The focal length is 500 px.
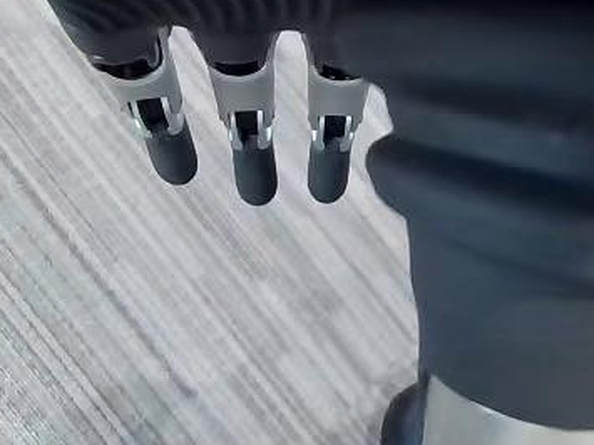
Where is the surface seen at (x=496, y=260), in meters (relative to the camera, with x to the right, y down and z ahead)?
(0.024, 0.004, 0.058)

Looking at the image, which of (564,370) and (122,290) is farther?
(122,290)

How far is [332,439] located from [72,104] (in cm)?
53.5

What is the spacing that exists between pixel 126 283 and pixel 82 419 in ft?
0.508

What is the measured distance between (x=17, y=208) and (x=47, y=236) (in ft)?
0.147

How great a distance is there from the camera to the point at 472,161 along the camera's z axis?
5.7 centimetres

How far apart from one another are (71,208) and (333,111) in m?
0.566

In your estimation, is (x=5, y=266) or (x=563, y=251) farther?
(x=5, y=266)

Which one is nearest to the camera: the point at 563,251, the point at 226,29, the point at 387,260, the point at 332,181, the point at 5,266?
the point at 563,251

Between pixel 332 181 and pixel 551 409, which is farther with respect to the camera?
pixel 332 181

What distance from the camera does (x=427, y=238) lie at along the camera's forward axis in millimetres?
65

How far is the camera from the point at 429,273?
0.222 feet

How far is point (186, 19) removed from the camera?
0.276 feet

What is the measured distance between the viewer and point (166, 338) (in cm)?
61.0

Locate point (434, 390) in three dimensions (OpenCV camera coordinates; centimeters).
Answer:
(2.2, 2.7, 7.9)

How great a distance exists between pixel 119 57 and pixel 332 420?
609 millimetres

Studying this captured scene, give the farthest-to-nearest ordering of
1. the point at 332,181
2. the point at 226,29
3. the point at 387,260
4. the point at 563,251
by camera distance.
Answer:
the point at 387,260 > the point at 332,181 > the point at 226,29 > the point at 563,251

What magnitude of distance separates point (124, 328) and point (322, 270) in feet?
0.877

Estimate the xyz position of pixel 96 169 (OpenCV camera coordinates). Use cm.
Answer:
(-24.4, -6.2, 66.1)

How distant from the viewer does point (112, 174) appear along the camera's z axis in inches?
26.23

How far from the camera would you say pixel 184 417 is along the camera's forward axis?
0.584 metres

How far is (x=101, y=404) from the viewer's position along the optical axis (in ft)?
1.840

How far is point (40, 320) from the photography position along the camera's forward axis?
57.4cm
